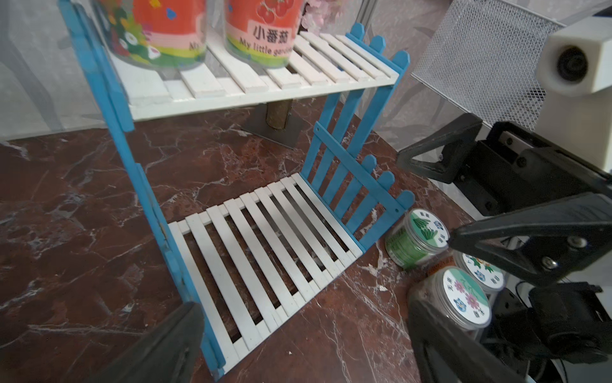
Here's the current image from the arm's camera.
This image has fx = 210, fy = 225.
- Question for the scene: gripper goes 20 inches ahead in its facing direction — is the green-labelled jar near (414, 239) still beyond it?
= no
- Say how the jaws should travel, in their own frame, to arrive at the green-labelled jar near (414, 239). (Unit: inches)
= 7.7 to the right, 6.2 down, 9.6 forward
